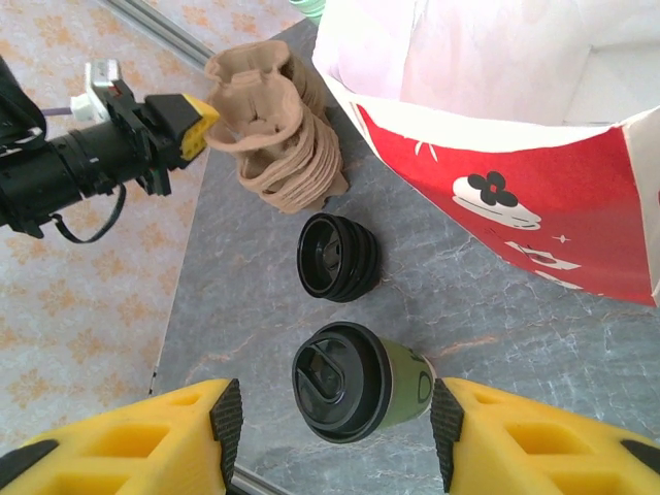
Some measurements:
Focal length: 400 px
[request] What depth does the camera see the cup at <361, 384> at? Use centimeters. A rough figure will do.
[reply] 28 centimeters
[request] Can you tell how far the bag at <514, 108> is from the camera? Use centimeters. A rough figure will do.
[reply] 29 centimeters
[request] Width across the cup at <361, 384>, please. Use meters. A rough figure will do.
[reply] 0.11 meters
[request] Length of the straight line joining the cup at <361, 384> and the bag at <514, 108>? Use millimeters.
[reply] 228 millimeters
